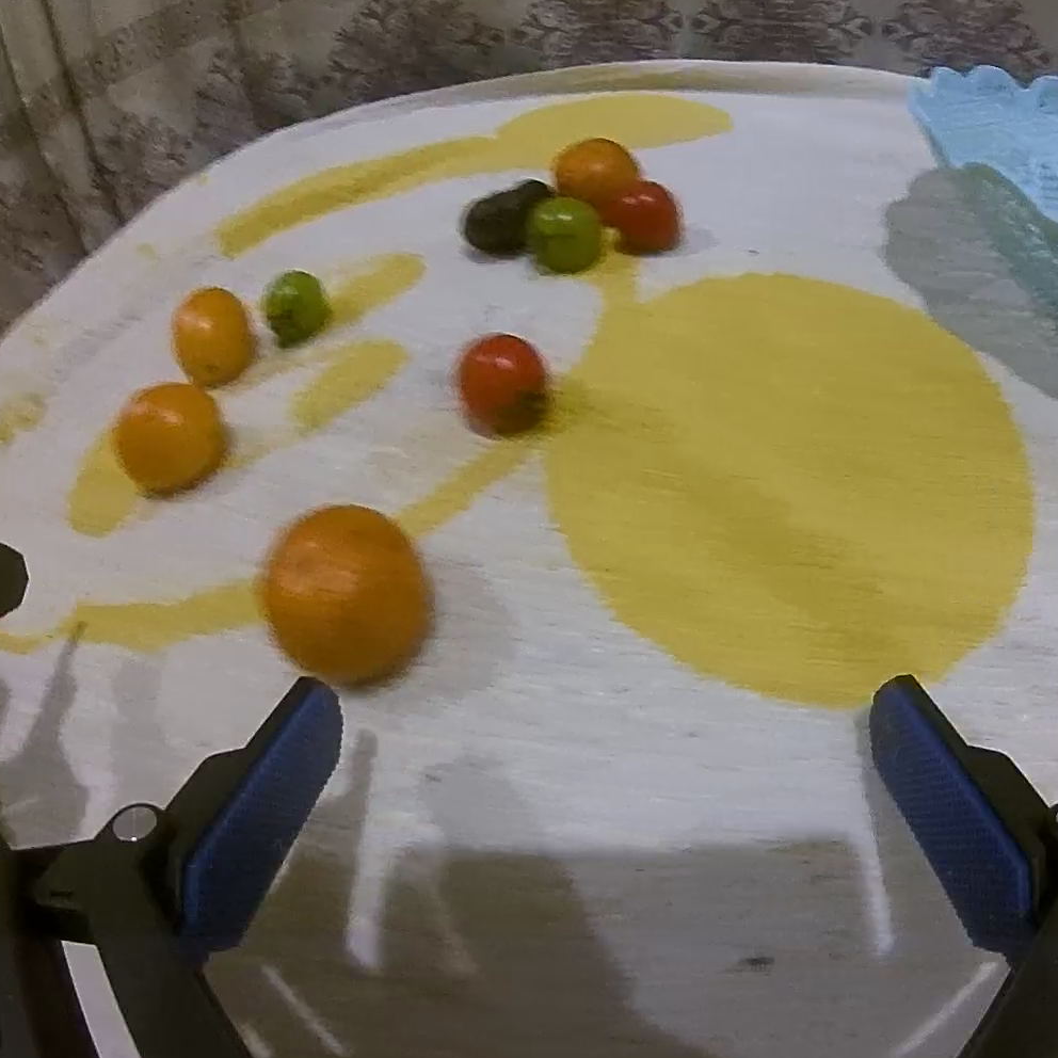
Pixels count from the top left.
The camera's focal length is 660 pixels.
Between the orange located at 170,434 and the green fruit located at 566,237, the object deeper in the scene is the green fruit.
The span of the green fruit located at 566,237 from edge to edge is 3 centimeters.
